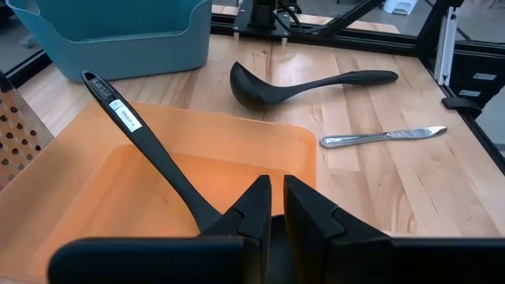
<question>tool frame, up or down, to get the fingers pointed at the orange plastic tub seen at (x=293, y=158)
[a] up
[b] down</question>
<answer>b</answer>
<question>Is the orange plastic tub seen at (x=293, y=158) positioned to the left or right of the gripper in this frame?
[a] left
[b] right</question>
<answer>b</answer>
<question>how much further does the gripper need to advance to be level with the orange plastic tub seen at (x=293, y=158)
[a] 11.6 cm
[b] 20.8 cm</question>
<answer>b</answer>
